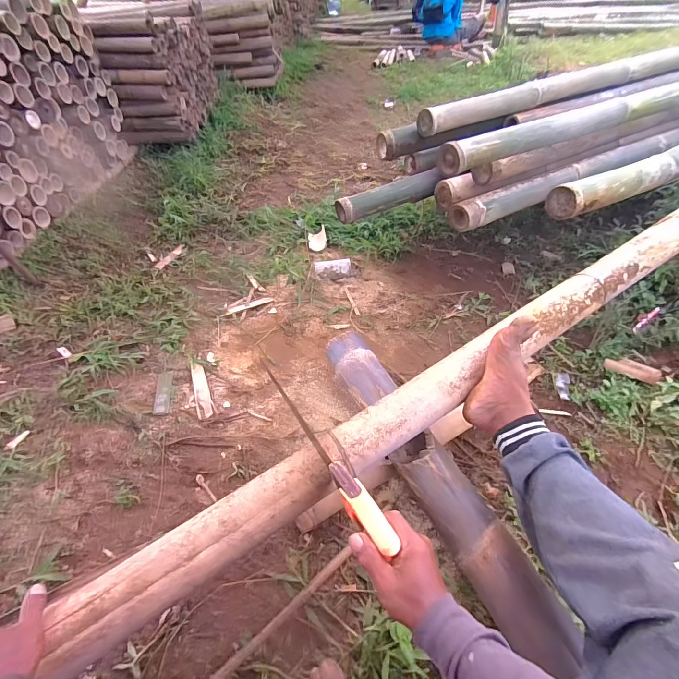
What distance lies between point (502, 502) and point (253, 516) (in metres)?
0.507

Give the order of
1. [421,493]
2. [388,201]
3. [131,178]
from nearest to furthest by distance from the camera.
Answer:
1. [421,493]
2. [388,201]
3. [131,178]

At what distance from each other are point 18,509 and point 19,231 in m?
1.201

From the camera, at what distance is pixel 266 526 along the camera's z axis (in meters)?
0.571

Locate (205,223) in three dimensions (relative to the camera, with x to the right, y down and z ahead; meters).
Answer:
(-0.597, -0.518, 1.698)

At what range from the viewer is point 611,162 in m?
1.336

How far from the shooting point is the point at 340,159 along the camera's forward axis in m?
2.370

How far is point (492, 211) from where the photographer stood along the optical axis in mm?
1134

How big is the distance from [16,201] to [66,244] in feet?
0.712

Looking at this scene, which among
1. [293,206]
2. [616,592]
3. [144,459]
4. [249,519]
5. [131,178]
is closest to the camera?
[616,592]

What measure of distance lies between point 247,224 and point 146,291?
0.549m

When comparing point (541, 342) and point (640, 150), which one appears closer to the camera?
point (541, 342)

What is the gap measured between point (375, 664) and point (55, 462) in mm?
773

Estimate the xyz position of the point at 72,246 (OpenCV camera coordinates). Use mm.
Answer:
(-1094, -383, 1565)

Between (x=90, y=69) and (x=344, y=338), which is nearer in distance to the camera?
(x=344, y=338)

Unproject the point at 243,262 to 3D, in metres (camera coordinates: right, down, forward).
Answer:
(-0.371, -0.297, 1.479)

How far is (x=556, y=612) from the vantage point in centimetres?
55.3

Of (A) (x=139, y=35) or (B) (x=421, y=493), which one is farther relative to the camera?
(A) (x=139, y=35)

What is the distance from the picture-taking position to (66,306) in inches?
49.96

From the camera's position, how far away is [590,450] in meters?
0.868

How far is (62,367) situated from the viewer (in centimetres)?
107.4

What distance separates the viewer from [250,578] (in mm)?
693

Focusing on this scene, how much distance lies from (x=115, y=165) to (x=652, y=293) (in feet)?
8.297
